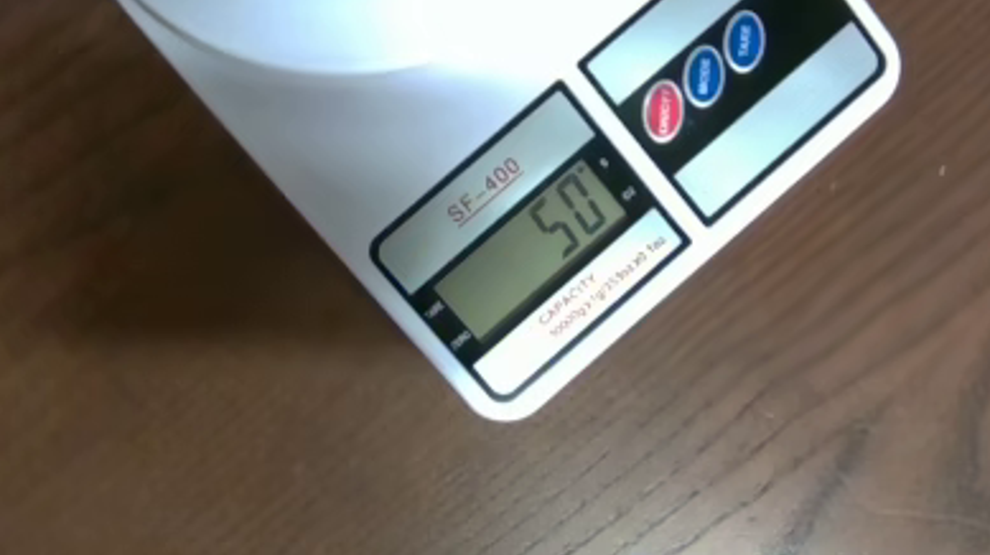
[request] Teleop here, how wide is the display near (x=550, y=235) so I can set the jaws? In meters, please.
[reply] I'd say 0.019 meters.
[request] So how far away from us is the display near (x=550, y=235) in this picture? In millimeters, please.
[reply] 218 millimeters or so.
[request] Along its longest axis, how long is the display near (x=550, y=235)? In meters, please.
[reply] close to 0.051 meters
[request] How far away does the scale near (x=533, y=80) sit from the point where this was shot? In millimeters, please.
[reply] 214 millimeters or so.
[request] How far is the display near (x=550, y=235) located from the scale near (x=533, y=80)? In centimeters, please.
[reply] Estimated: 4.0 centimeters.
